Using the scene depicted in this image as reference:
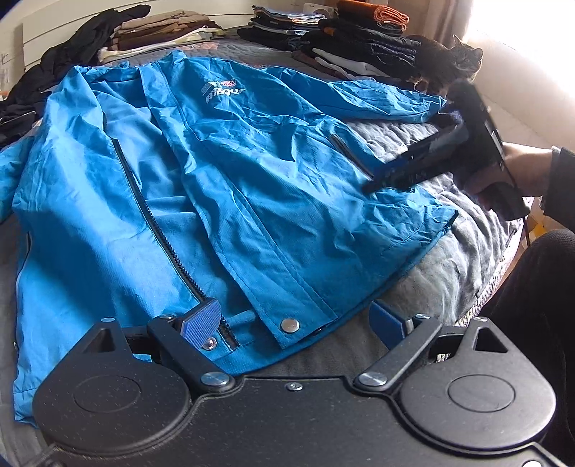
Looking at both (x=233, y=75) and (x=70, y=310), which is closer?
(x=70, y=310)

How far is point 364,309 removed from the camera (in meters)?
0.242

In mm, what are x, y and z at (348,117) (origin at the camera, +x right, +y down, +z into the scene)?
(118, -256, 535)

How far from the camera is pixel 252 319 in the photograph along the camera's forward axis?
0.217m

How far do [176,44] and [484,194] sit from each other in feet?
4.763

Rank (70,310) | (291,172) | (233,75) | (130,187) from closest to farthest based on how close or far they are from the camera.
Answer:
(70,310) < (130,187) < (291,172) < (233,75)

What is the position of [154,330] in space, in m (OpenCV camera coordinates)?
(-0.049, 0.033, 0.082)

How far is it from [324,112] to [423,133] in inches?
10.37

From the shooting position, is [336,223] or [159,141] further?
[159,141]

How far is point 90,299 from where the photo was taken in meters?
0.180

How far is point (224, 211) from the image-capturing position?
282 mm

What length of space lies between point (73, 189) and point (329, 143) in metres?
0.343

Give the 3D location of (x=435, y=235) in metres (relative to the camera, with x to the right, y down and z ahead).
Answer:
(0.172, -0.001, 0.297)

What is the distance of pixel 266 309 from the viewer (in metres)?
0.223

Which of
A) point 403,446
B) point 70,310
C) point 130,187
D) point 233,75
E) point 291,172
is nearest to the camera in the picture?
point 403,446

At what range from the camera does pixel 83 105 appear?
31.9 centimetres

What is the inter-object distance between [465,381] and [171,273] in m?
0.222

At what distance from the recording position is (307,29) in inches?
40.83

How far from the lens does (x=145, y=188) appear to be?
30.8cm

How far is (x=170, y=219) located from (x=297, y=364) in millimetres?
199

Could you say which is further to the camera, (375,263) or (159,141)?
(159,141)

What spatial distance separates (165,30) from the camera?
36.91 inches

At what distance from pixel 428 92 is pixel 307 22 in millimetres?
701
